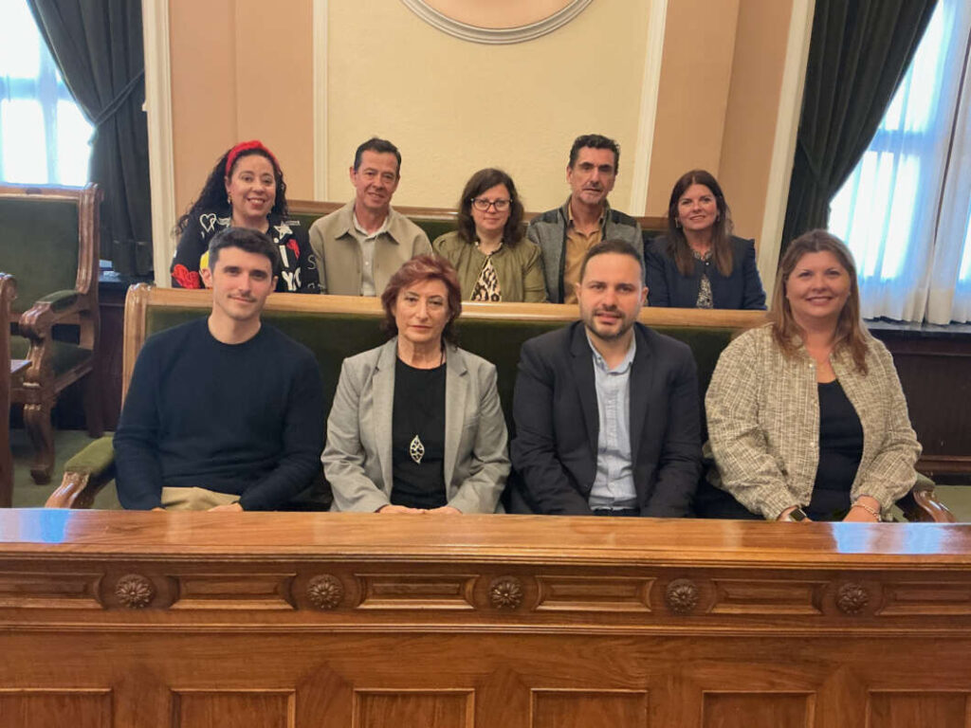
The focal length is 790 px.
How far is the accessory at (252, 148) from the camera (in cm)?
261.7
